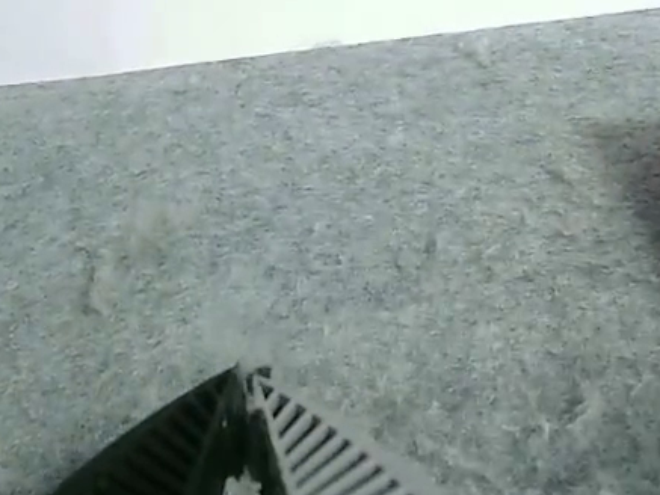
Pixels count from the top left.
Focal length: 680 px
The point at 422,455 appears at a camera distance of 21.7 cm.
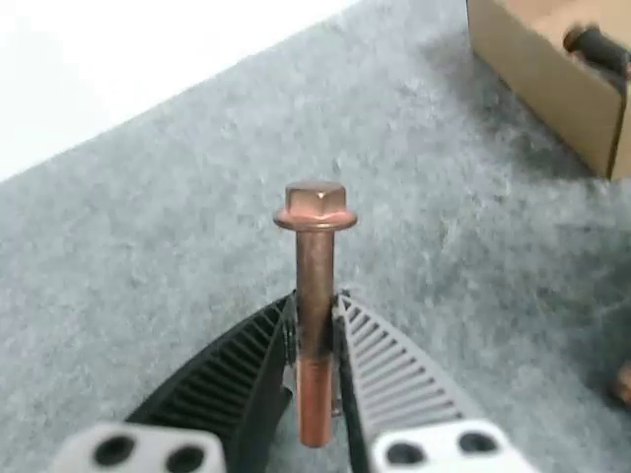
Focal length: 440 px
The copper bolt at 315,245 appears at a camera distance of 10.9 cm.
